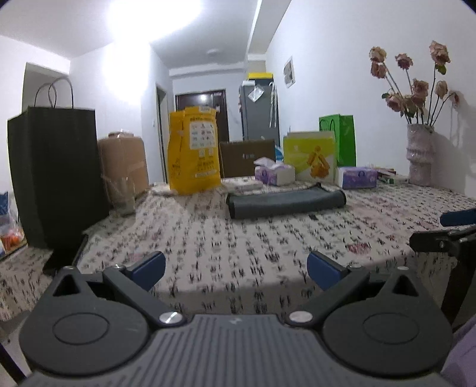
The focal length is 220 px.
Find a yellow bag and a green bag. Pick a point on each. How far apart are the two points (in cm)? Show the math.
Yellow bag: pixel (194, 149), depth: about 75.0 cm
Green bag: pixel (342, 140), depth: about 80.8 cm
Gap across the image: about 57.7 cm
Depth gap = 80.8 - 75.0 = 5.8 cm
Total distance = sqrt(gap across the image^2 + depth gap^2) = sqrt(57.7^2 + 5.8^2) = 58.0 cm
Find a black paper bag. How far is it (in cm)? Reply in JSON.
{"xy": [56, 176], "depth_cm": 38.4}
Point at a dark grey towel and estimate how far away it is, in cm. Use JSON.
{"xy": [285, 204], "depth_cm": 50.8}
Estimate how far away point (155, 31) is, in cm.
246.6
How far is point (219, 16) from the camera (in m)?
2.351
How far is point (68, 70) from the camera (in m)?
2.371
